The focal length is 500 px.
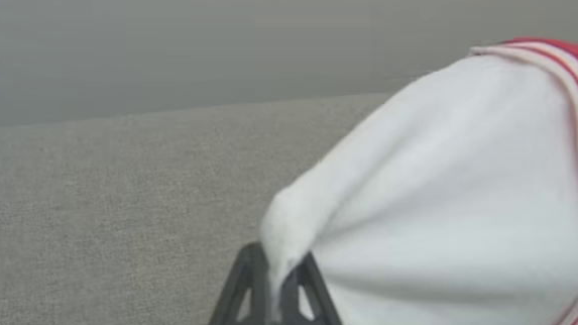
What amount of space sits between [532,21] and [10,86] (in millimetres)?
734

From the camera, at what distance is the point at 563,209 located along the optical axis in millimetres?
150

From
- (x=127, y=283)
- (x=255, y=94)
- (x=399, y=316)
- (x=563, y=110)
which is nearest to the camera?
(x=399, y=316)

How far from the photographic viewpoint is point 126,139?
392 mm

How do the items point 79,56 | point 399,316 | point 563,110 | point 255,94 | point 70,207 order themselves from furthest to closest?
point 255,94, point 79,56, point 70,207, point 563,110, point 399,316

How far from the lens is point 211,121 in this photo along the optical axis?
424 millimetres

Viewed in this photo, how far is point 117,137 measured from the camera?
0.393 m

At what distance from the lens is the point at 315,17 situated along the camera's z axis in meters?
0.660

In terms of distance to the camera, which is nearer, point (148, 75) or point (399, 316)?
point (399, 316)

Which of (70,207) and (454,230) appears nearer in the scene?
(454,230)

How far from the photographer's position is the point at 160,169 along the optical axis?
0.368 m

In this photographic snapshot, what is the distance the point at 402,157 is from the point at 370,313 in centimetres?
4.4

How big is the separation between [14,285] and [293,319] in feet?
0.860

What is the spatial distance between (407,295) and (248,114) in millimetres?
327

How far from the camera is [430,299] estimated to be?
5.24 inches

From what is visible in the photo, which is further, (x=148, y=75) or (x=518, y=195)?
(x=148, y=75)

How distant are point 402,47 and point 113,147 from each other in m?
0.492

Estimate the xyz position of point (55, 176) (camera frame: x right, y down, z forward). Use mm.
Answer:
(-168, 9, 346)

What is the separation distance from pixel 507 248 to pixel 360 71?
0.634 m

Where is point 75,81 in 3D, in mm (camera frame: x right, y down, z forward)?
(-269, -103, 619)

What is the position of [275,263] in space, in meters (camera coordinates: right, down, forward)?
(-0.002, 0.020, 0.094)

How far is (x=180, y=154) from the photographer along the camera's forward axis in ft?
1.254

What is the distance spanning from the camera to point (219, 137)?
1.330ft
